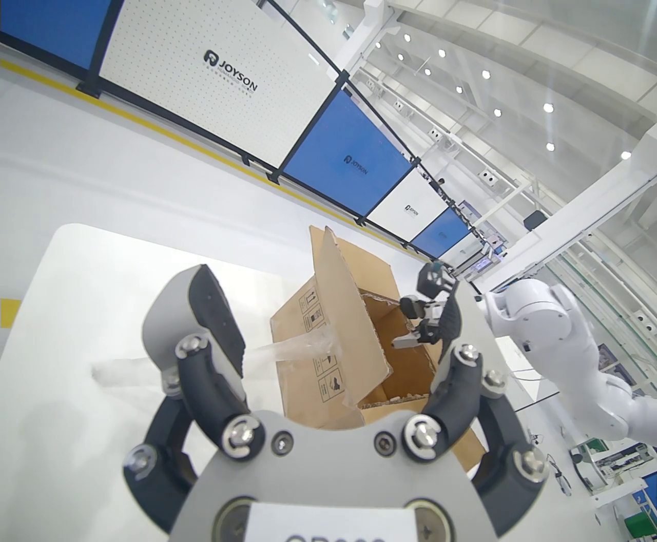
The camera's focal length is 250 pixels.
Tell me: point 122,101 or point 401,76, which is nearer the camera?
[A] point 401,76 [B] point 122,101

[B] point 122,101

Estimate how far from the lens point 102,98 is.
[A] 8.1 feet [B] 5.2 feet

[B] 5.2 feet

Between point 458,103 and point 554,91, what's the distance?
[A] 7.7 feet [B] 4.5 feet [C] 13.1 feet [D] 22.2 feet

[A] 7.7 feet

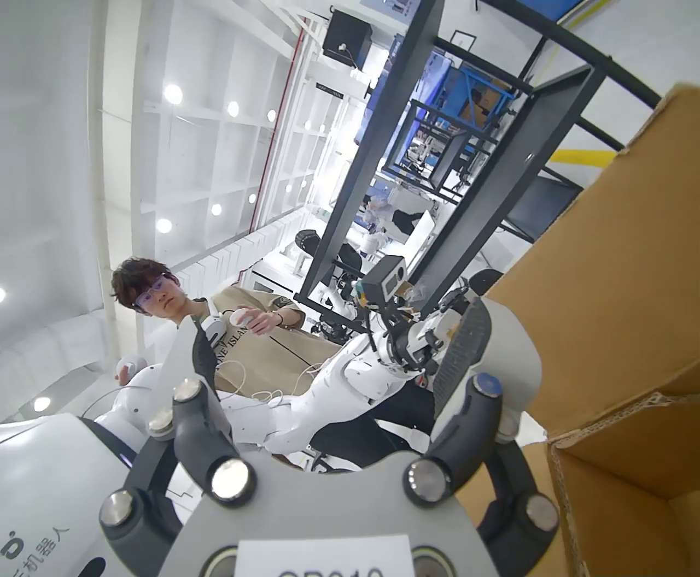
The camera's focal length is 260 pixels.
Tell me: point 520,133 or point 493,347, which is nearer the camera?
[A] point 493,347 [B] point 520,133

[A] point 493,347

Estimate how far from the lens point 584,298 is.
[A] 0.3 feet [B] 0.6 feet [C] 0.4 feet

[B] 0.6 feet

Between point 509,439 and point 584,298, what's the distance?
[A] 0.3 feet [B] 0.5 feet

[B] 0.5 feet

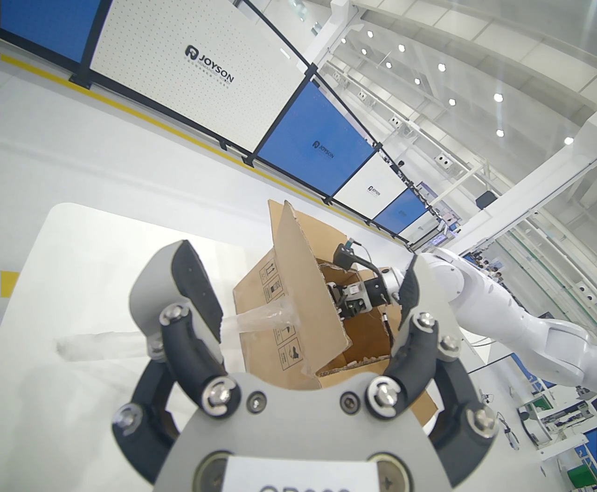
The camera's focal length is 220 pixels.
Tell me: point 198,19 or point 138,212, which is nearer the camera?
[A] point 198,19 [B] point 138,212

[B] point 138,212

Estimate how far from the lens point 100,439 is.
[A] 0.8 feet [B] 5.6 feet [C] 2.9 feet [D] 1.5 feet

[A] 0.8 feet

Between point 246,50 and point 350,24, what's the distance?
[A] 19.4 feet [B] 8.8 feet

[A] 19.4 feet

